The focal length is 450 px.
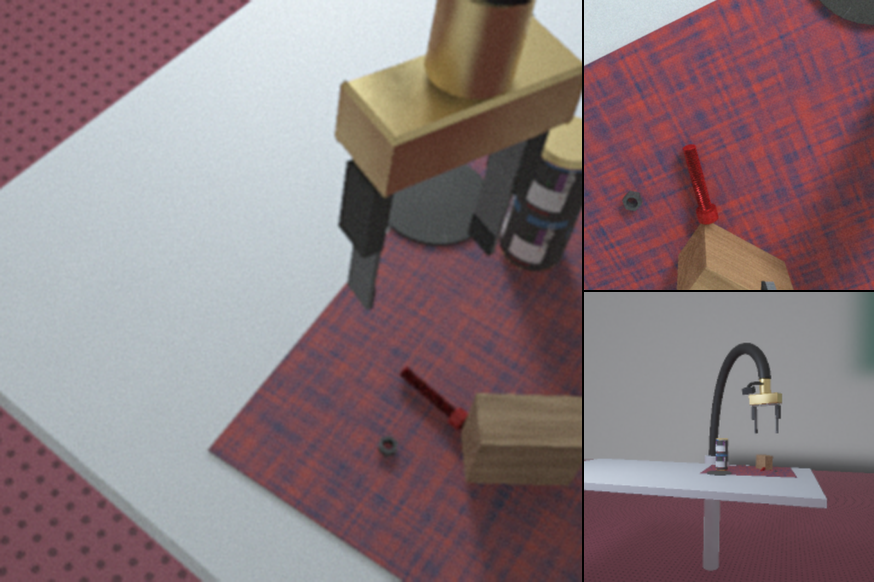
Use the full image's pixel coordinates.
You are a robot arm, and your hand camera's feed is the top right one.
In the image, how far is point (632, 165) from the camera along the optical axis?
326mm

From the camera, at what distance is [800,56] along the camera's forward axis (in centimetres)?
30.8

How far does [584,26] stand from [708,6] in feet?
0.275

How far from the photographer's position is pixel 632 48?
0.971 feet

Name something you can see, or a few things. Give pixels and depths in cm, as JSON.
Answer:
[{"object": "block", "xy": [728, 273], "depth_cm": 29.9}, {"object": "bolt", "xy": [699, 186], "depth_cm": 32.4}, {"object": "nut", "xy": [629, 204], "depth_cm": 33.4}]

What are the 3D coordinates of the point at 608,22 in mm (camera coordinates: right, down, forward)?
(-81, -82, 291)

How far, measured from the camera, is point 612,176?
0.328 meters

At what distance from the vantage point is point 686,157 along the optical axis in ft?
1.042

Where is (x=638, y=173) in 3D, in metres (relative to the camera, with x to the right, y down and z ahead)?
(-0.067, 0.021, 0.329)

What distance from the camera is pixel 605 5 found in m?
0.287

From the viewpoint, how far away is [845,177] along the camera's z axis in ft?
1.125

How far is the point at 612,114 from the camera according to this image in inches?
12.25
